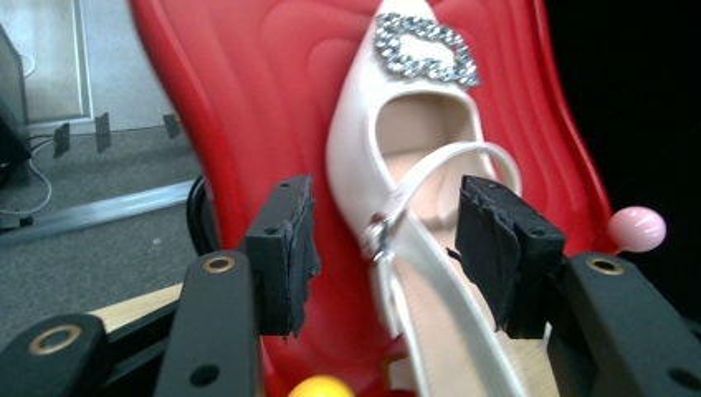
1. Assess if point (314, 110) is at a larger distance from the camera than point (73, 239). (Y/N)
N
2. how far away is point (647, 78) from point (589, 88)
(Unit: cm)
14.7 centimeters
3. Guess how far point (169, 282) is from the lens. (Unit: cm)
113.3 centimeters
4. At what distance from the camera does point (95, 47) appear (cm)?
172.3 centimeters
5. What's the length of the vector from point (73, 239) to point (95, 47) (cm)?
109.2 centimeters
